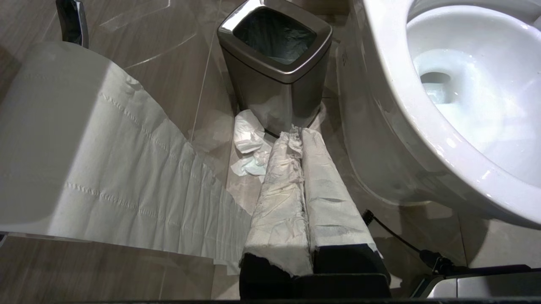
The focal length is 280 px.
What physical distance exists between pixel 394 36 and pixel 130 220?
0.43 m

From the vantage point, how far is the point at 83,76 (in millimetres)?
148

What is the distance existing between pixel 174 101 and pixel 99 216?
1.085 ft

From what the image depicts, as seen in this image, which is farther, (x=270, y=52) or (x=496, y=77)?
(x=270, y=52)

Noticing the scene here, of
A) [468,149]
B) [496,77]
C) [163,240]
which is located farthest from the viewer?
[496,77]

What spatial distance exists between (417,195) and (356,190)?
15.6cm

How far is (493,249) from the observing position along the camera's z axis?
0.65m

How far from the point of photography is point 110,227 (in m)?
0.16

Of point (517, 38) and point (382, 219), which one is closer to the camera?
point (517, 38)

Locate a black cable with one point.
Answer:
(405, 242)

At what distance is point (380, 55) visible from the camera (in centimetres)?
39.9

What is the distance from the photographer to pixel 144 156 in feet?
0.63

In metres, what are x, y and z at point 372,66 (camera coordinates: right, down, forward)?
(0.159, -0.144, 0.430)

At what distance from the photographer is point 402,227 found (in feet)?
2.24

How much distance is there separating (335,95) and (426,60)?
347 mm

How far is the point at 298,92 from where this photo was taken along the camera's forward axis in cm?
62.2

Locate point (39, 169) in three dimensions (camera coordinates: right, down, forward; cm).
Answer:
(-11.2, 0.6, 13.0)

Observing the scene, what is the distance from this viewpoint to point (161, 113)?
8.48 inches
